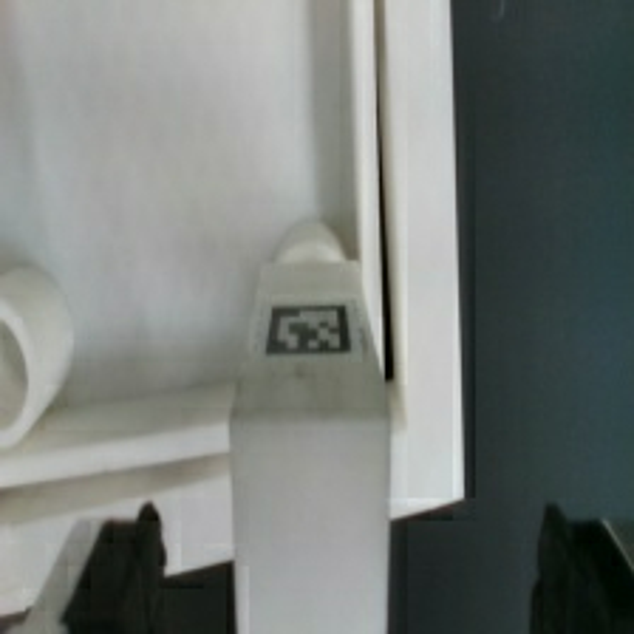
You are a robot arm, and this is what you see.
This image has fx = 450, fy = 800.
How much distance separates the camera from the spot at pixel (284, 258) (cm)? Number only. 15.3
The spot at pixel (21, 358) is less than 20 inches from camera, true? Yes
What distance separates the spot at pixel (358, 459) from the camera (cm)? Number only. 8.3
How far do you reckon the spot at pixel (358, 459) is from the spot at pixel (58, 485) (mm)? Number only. 127
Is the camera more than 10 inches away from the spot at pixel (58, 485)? No
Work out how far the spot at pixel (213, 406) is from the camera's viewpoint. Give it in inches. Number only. 6.5
